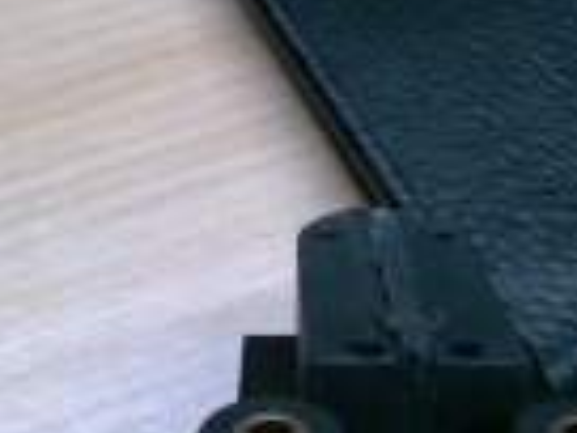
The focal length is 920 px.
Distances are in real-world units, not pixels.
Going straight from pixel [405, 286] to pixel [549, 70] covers 6 cm.
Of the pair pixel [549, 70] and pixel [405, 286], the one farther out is pixel [549, 70].
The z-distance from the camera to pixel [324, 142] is 15 cm.
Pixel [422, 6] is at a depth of 14 cm.
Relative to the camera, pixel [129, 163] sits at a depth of 15 cm.
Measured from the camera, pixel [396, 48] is 14 cm away.
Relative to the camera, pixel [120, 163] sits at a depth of 15 cm.
